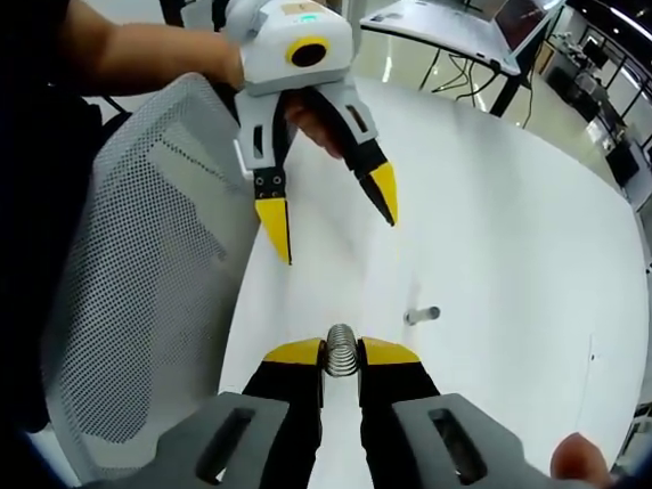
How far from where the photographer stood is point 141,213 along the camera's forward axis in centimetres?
16.7

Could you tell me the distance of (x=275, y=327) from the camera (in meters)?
0.233

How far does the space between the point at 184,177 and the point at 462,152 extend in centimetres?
39.0

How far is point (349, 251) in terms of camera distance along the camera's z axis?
0.263 metres

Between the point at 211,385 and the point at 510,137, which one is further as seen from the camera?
the point at 510,137

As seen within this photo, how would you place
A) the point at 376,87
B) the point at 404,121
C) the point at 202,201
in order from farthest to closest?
the point at 376,87
the point at 404,121
the point at 202,201

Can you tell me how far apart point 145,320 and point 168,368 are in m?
0.061

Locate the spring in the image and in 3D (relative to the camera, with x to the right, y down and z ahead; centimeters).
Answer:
[343,350], at (0.8, 5.2, 11.1)

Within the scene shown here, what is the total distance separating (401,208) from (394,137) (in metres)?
0.127

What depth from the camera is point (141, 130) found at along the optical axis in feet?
0.472

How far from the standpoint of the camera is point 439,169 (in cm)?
31.0

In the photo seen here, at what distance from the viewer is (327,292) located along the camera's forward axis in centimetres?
24.7

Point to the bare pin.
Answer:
[421,316]

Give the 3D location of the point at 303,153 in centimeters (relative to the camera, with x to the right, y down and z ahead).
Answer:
(-3.1, -12.5, 31.6)

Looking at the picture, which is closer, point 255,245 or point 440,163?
point 255,245

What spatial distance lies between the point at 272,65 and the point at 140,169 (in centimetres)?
14.2

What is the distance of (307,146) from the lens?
32.1 cm

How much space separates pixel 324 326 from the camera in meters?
0.233

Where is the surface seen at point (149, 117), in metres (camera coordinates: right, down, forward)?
(-0.153, -0.106, 0.145)
